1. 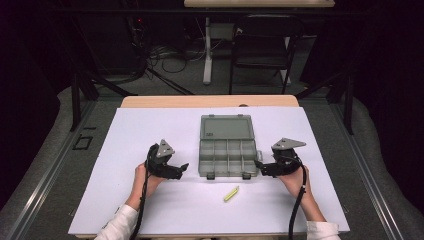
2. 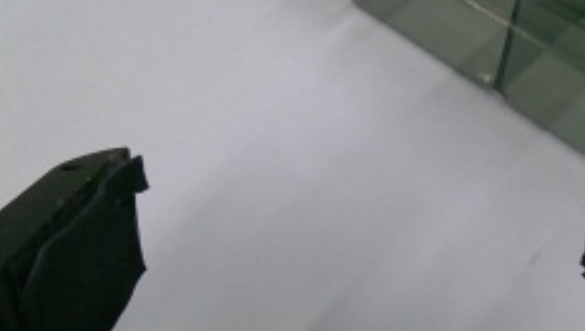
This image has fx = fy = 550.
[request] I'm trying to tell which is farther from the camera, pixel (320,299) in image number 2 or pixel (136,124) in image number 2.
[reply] pixel (136,124) in image number 2
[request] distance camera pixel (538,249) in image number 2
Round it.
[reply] 5 in
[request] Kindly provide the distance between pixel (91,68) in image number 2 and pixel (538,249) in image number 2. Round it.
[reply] 6 in
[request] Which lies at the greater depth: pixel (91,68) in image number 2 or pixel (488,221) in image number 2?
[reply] pixel (91,68) in image number 2
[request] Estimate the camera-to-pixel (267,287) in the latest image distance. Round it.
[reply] 6 in
